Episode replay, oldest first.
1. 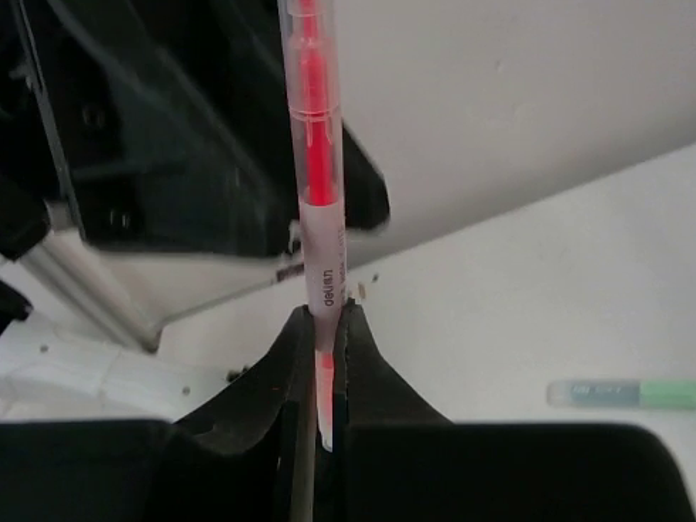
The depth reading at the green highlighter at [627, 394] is 0.47 m.
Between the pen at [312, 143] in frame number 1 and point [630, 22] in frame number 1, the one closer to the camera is the pen at [312, 143] in frame number 1.
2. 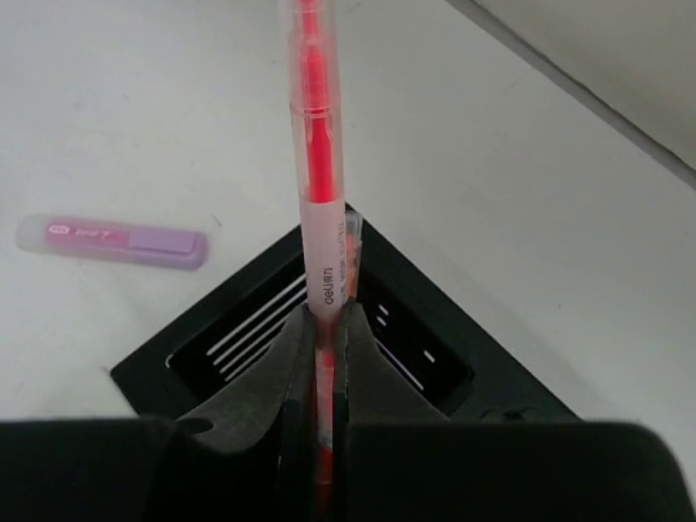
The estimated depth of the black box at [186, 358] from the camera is 0.20 m.
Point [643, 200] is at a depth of 0.38 m.
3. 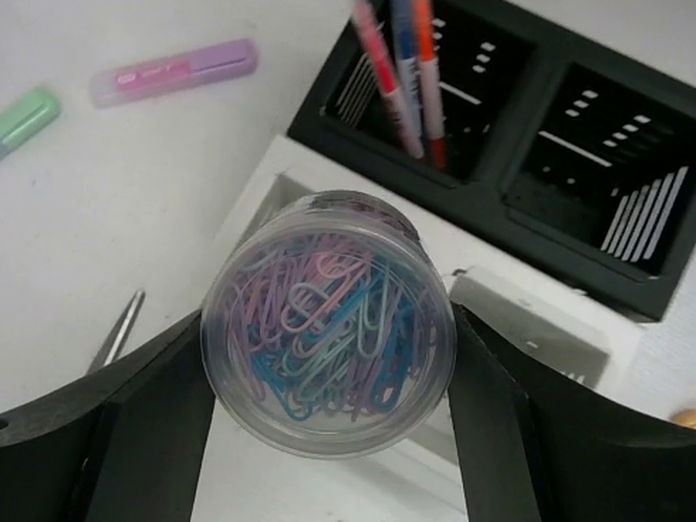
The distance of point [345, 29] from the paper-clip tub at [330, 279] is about 0.18 m.
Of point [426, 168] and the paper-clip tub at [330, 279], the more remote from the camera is point [426, 168].
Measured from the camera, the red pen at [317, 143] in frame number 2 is 0.11 m away.
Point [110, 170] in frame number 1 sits 0.16 m from the camera.
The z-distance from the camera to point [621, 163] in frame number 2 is 0.39 m.
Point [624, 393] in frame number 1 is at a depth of 0.47 m.
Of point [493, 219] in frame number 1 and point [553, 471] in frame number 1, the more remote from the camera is point [493, 219] in frame number 1.
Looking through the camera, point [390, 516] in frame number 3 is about 0.36 m away.
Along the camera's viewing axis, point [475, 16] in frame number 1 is 0.59 m out.
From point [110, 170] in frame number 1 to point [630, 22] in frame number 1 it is 0.62 m.
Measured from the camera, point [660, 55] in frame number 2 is 0.38 m away.
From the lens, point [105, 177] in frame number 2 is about 0.38 m away.
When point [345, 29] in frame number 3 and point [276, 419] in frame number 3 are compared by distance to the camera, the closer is point [276, 419] in frame number 3.
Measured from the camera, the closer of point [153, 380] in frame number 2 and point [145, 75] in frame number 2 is point [153, 380] in frame number 2.
